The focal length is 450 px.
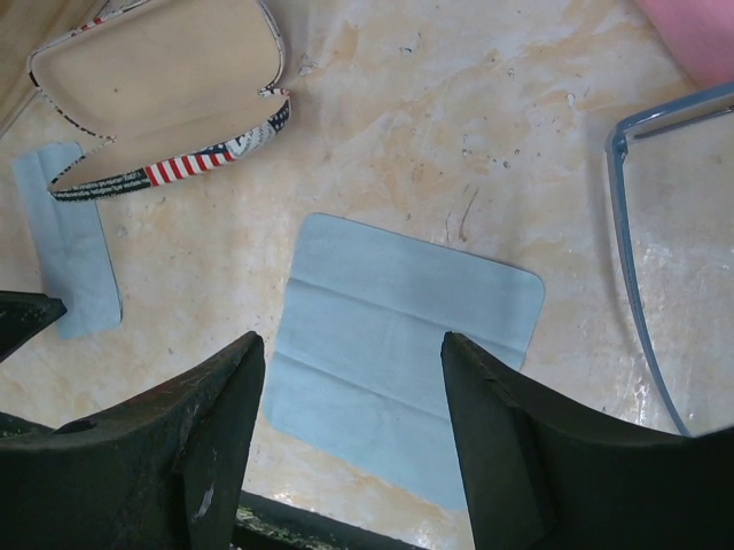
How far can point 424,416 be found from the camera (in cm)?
24.6

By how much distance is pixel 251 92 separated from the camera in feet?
0.827

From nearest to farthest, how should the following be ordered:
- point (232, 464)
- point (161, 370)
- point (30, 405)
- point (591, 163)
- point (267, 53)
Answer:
point (232, 464) → point (591, 163) → point (267, 53) → point (161, 370) → point (30, 405)

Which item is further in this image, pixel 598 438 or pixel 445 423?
pixel 445 423

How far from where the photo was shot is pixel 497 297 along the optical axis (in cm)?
22.5

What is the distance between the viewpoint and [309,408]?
271 mm

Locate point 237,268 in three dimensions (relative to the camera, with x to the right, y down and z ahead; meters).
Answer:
(-0.080, -0.006, 0.278)

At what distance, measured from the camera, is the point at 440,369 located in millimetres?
240

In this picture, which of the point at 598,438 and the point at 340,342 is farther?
the point at 340,342

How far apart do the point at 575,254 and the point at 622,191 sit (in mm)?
34

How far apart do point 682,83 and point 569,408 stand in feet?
0.584

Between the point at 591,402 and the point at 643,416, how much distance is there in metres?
0.023

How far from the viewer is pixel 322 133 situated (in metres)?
0.249

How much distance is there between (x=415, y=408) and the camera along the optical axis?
0.811 feet

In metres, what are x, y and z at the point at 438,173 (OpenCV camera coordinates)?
(0.036, -0.054, 0.229)

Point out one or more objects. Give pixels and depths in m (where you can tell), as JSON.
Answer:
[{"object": "greyish-lilac sunglasses", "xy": [638, 229], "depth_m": 0.201}, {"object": "open patterned glasses case", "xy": [161, 80]}]

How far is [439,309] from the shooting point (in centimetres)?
23.7

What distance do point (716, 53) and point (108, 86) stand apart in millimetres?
315
